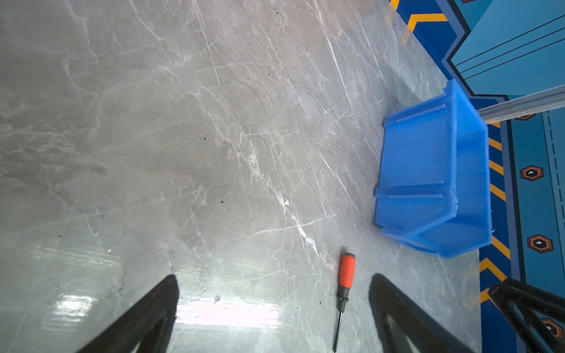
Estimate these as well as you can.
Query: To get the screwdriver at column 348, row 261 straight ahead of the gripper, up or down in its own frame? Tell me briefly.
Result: Move the gripper down.
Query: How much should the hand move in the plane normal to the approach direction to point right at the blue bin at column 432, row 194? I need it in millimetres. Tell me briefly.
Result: You'd move 218mm right and 58mm down.
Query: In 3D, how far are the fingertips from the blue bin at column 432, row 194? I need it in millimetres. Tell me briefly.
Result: Something like 280mm.
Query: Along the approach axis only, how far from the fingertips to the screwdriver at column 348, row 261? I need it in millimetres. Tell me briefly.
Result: About 138mm.
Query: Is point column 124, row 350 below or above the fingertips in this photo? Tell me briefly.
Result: Point column 124, row 350 appears below the fingertips in the photo.
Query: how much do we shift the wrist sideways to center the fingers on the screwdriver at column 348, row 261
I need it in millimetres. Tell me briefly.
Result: Around 106mm right.
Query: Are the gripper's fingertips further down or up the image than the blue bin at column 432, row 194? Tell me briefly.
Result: The gripper's fingertips are further down in the image.
